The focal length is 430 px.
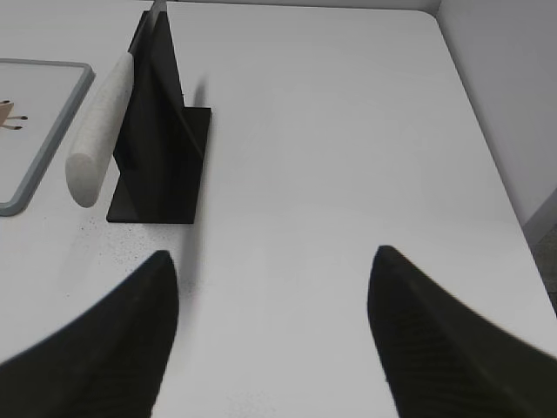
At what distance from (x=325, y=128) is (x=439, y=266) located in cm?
19.1

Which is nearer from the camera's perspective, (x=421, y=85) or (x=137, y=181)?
(x=137, y=181)

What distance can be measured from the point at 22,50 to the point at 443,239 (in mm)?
548

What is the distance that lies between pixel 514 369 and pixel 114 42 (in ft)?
1.975

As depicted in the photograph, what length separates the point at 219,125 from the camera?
475mm

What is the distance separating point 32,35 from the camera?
0.566 metres

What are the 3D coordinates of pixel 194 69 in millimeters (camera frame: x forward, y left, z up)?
(536, 107, 155)

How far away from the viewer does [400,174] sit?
43.8 cm

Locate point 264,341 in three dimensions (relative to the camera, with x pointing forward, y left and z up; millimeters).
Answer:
(330, 12, -115)

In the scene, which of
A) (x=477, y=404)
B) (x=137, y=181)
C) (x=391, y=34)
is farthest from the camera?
(x=391, y=34)

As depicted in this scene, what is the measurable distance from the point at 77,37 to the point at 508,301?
22.96 inches

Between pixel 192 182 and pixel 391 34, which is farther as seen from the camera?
pixel 391 34

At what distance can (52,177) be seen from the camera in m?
0.424

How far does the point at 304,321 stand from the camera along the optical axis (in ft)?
1.118

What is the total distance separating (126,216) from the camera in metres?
0.393

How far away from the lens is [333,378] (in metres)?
0.316

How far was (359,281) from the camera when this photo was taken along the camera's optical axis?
363 mm
